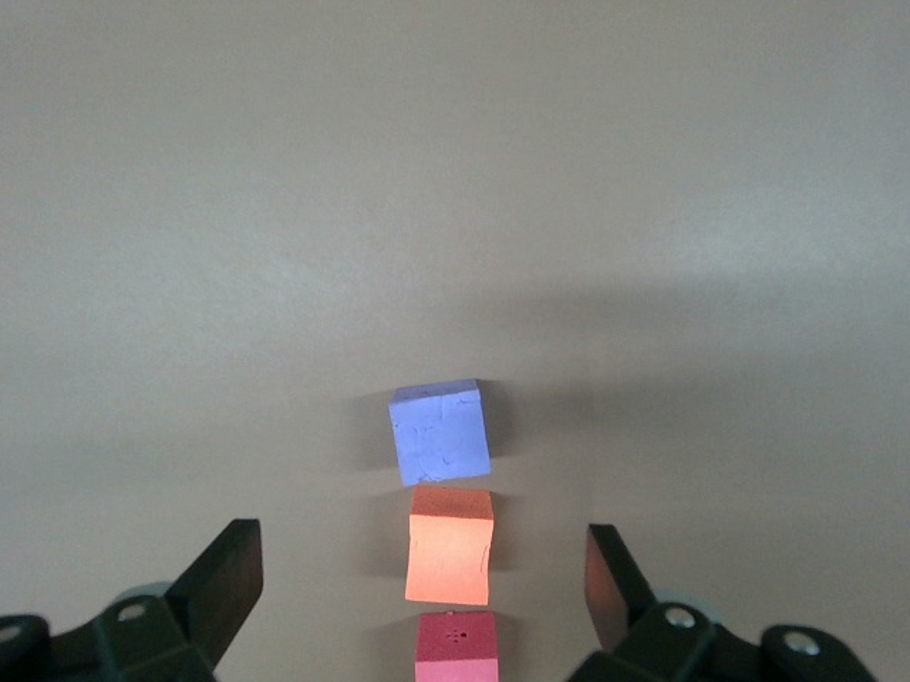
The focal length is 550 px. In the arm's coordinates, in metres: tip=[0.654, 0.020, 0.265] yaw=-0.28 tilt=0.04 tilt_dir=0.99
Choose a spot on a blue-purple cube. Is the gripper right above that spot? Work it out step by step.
Blue-purple cube: at (437, 418)
Where the gripper would land: (441, 424)
Gap right in the picture ~ -0.002 m
Gap up in the picture ~ 0.005 m
Picture right, in the arm's axes = (cos(yaw), sin(yaw)) = (cos(-0.28), sin(-0.28)) = (0.961, -0.276)
Picture up, in the arm's axes = (-sin(yaw), cos(yaw)) = (0.276, 0.961)
Move = gap right * picture right + gap up * picture up = -0.002 * (0.961, -0.276) + 0.005 * (0.276, 0.961) = (-0.001, 0.005) m
Target = tip + move = (0.654, 0.020) + (-0.001, 0.005) = (0.653, 0.025) m
Length of the move = sqrt((-0.001)**2 + 0.005**2) = 0.005 m
Lined up (within 0.02 m)? 0.005 < 0.02, so yes
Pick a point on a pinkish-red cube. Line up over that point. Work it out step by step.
Pinkish-red cube: at (457, 640)
Where the gripper would land: (441, 424)
Gap right in the picture ~ 0.008 m
Gap up in the picture ~ -0.173 m
Picture right, in the arm's axes = (cos(yaw), sin(yaw)) = (cos(-0.28), sin(-0.28)) = (0.961, -0.276)
Picture up, in the arm's axes = (-sin(yaw), cos(yaw)) = (0.276, 0.961)
Move = gap right * picture right + gap up * picture up = 0.008 * (0.961, -0.276) + (-0.173) * (0.276, 0.961) = (-0.040, -0.168) m
Target = tip + move = (0.654, 0.020) + (-0.040, -0.168) = (0.614, -0.148) m
Length of the move = sqrt((-0.040)**2 + (-0.168)**2) = 0.173 m
Lined up already (within 0.02 m)? 0.173 >= 0.02, so no
